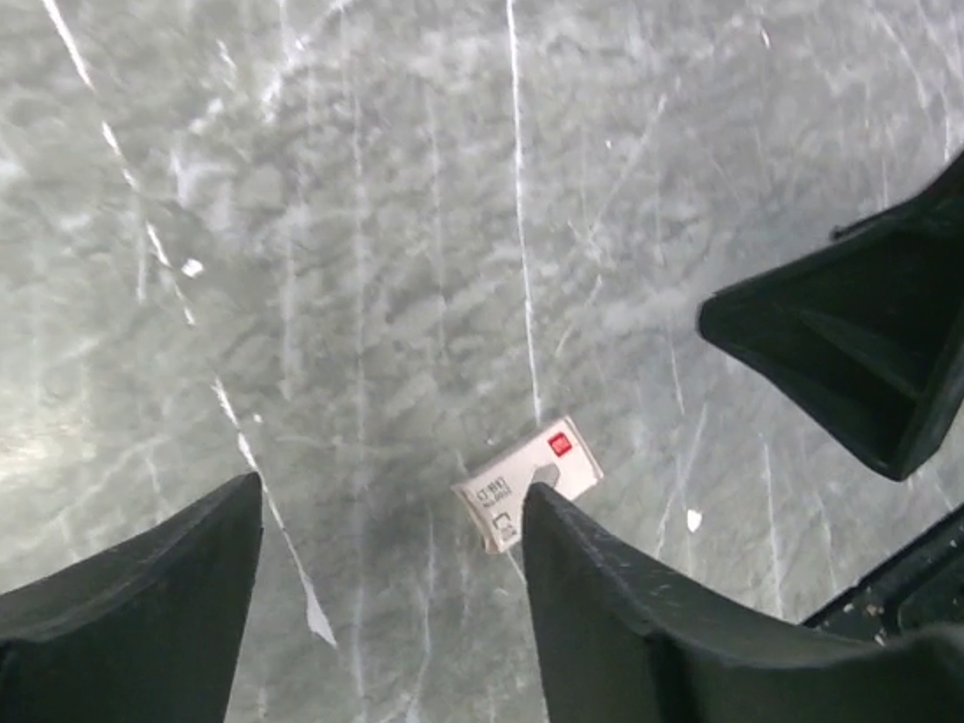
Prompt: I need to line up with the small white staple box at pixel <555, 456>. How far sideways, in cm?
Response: right 6.0 cm

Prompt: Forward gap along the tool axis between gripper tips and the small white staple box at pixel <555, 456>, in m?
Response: 0.084 m

